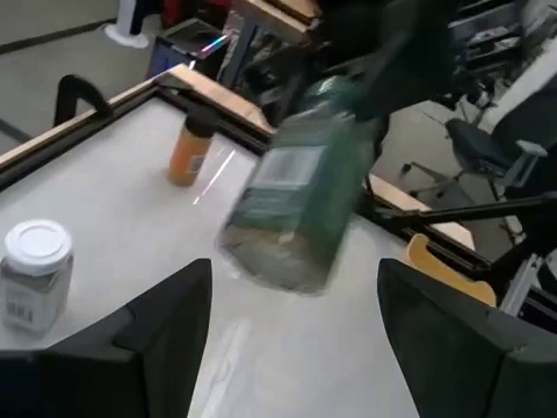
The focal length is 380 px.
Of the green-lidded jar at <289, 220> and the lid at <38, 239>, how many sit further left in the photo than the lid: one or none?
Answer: None.
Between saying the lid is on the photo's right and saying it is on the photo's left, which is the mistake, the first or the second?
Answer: The first.
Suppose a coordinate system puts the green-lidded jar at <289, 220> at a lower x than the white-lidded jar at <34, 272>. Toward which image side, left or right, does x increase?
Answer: Left.
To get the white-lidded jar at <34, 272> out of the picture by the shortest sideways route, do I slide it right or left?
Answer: Left.
